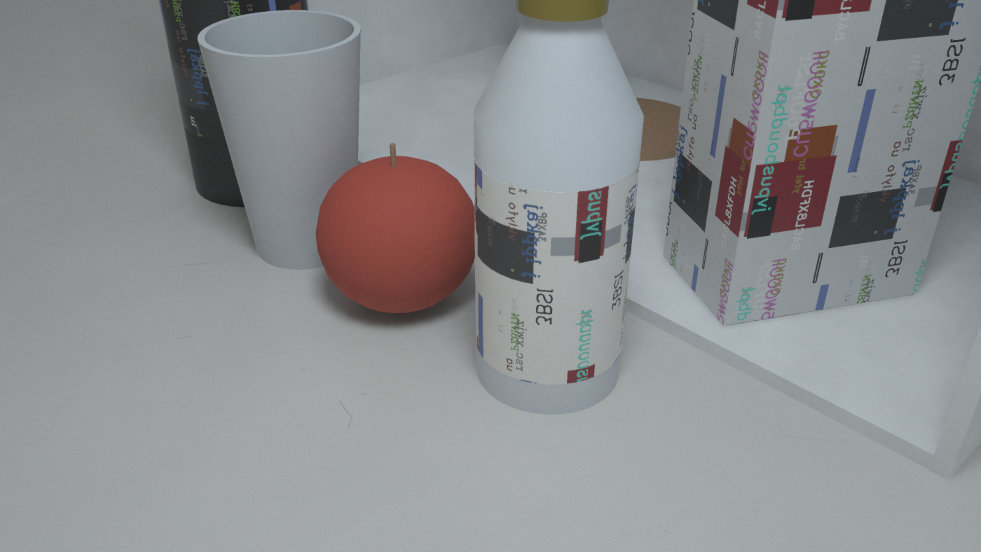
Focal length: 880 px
between pixel x=466, y=216 and the bottle @ x=554, y=211 which is further from camera
a: pixel x=466, y=216
b: the bottle @ x=554, y=211
Answer:
a
is pixel x=858, y=256 more distant from the lens than pixel x=980, y=131
a: No
b: Yes
Answer:
a
In three-dimensional space, how far apart are the cup @ x=286, y=119 and pixel x=772, y=198?
a: 20.9 centimetres
b: 38.8 centimetres
Answer:
a
What's the range from the camera to the cup @ x=286, y=119?
a: 148.9 centimetres
b: 19.7 centimetres
c: 38.7 centimetres
d: 75.9 centimetres
Answer:
c
